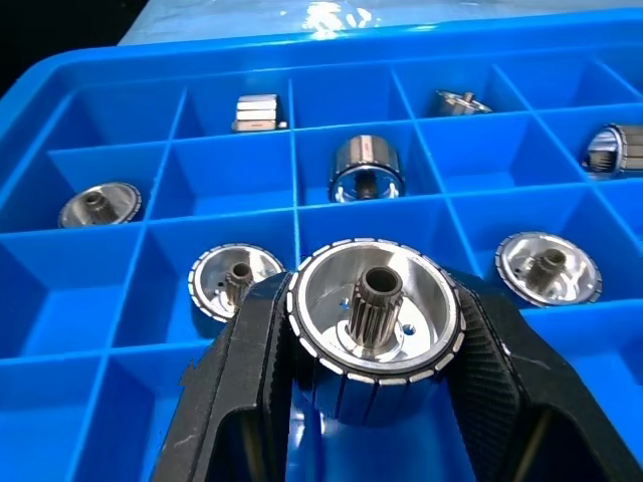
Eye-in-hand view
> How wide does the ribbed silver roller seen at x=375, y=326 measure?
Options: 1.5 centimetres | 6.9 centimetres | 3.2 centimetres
3.2 centimetres
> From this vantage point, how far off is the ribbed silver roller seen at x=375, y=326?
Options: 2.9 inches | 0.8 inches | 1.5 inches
2.9 inches
